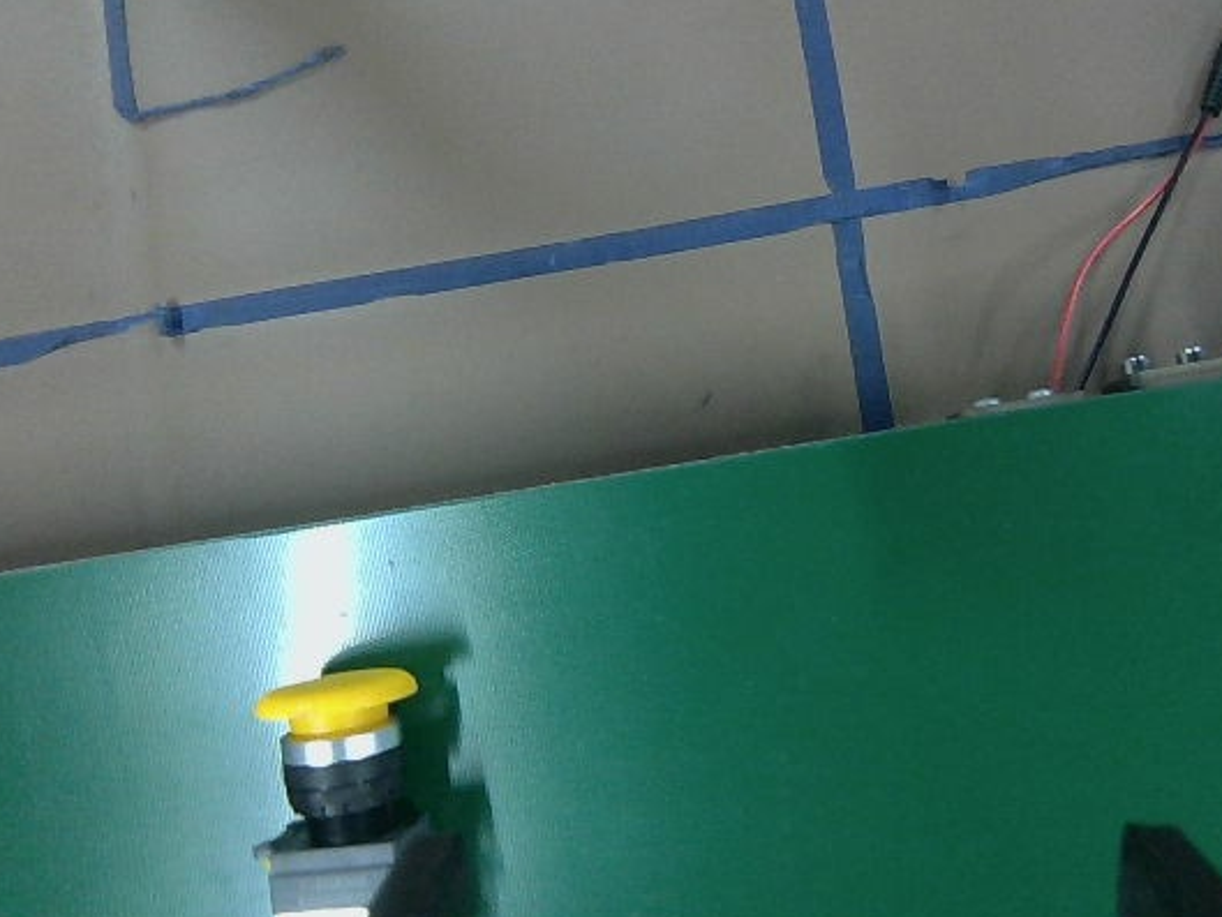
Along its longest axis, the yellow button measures 4 centimetres.
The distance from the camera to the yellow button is 27 centimetres.
